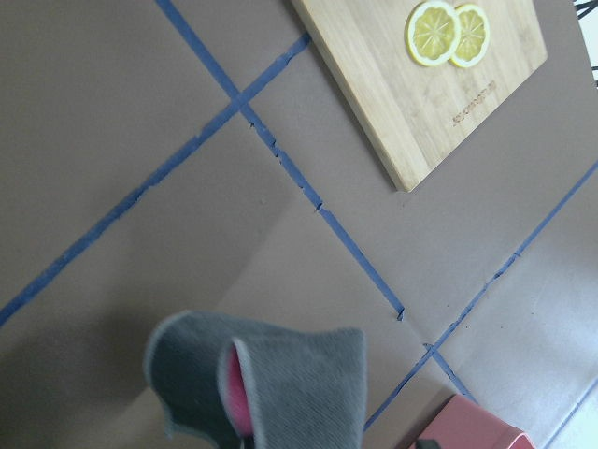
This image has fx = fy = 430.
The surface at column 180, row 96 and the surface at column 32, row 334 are 22 cm apart.
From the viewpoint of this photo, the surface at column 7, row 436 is 35 cm away.
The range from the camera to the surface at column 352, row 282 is 47 cm.
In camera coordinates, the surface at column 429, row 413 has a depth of 59 cm.
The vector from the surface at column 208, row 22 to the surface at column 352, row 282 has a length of 29 cm.
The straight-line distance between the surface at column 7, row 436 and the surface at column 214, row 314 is 19 cm.
